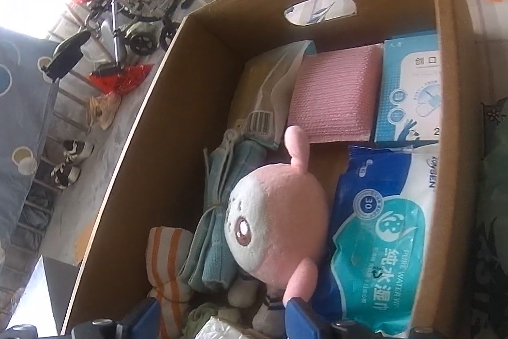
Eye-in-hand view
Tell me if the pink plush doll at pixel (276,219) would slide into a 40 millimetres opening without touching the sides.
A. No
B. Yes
A.
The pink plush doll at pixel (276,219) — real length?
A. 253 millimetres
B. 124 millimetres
B.
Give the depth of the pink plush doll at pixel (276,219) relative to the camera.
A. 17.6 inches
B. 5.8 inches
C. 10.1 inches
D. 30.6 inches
C.
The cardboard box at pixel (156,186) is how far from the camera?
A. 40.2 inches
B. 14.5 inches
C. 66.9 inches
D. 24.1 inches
B.
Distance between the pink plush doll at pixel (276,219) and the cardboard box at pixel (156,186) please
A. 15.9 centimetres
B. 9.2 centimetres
A.
